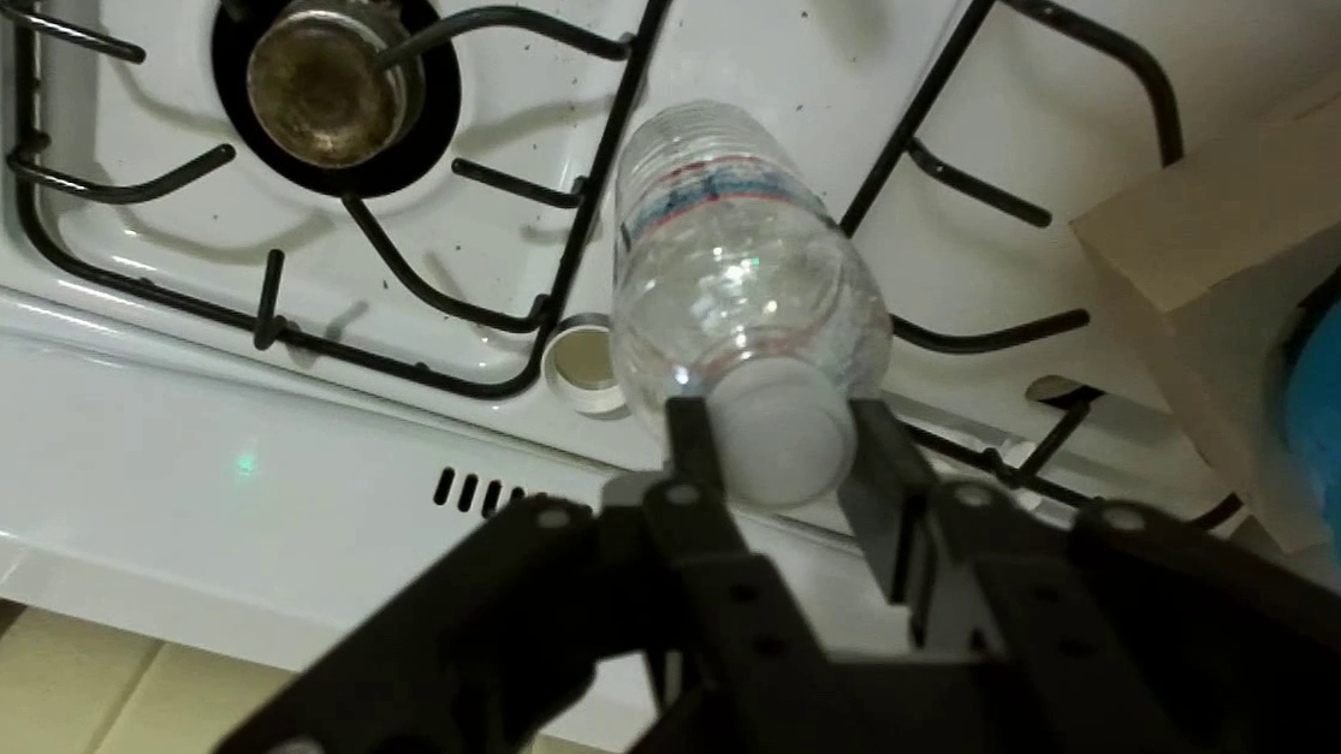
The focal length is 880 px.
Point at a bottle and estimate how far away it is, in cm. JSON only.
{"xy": [752, 314], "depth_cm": 17.5}
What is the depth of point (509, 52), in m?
0.353
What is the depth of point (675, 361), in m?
0.179
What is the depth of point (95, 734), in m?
0.339
